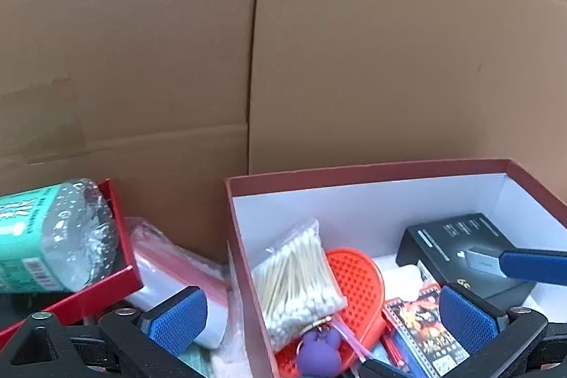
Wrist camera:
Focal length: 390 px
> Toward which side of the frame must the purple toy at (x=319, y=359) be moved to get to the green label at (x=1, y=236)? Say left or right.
left
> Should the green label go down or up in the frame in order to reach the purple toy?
down
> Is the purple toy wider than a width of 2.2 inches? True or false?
false
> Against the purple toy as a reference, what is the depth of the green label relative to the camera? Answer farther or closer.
closer
